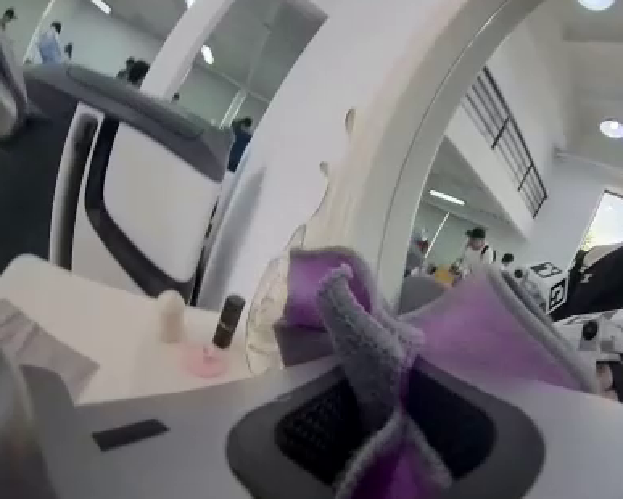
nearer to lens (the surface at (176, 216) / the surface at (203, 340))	the surface at (203, 340)
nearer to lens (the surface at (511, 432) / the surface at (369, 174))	the surface at (511, 432)
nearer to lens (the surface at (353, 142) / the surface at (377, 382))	the surface at (377, 382)
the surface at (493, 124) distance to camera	261.2 cm
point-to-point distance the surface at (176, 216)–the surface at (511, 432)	70.6 cm
